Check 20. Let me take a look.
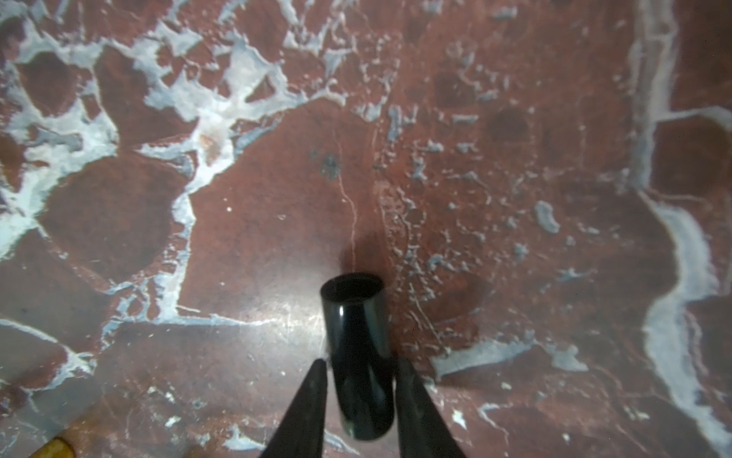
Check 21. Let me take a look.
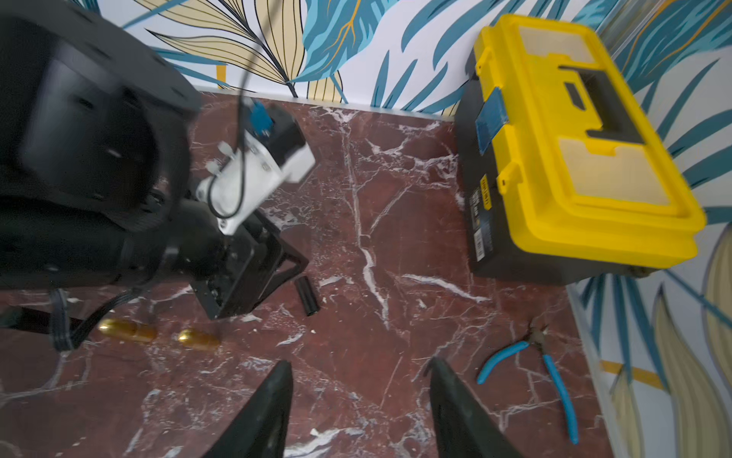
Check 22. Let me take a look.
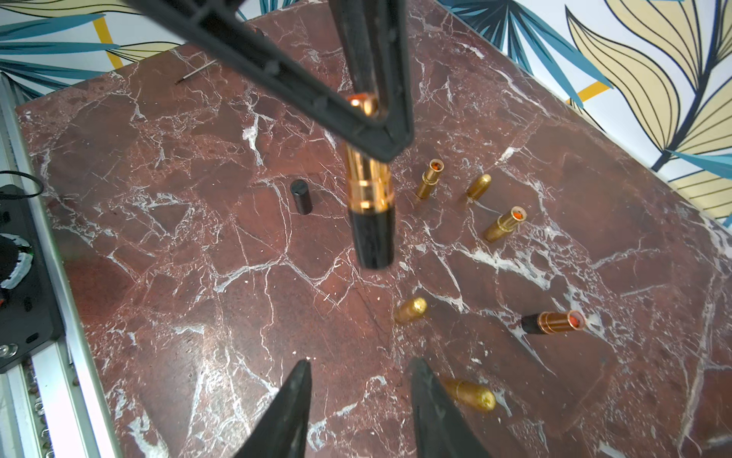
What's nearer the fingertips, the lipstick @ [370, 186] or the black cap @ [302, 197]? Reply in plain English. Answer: Checking the lipstick @ [370, 186] against the black cap @ [302, 197], the one nearer my gripper is the lipstick.
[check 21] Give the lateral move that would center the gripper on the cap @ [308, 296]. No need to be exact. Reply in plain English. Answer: The left-right offset of the cap @ [308, 296] with respect to the end effector is 72 millimeters to the left.
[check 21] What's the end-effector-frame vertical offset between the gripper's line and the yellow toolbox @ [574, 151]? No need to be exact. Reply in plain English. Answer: In the end effector frame, the vertical misalignment between the approach axis and the yellow toolbox @ [574, 151] is 33 millimeters up.
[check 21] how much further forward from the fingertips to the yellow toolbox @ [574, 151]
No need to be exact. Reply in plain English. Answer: The approach depth from the fingertips to the yellow toolbox @ [574, 151] is about 212 millimeters.
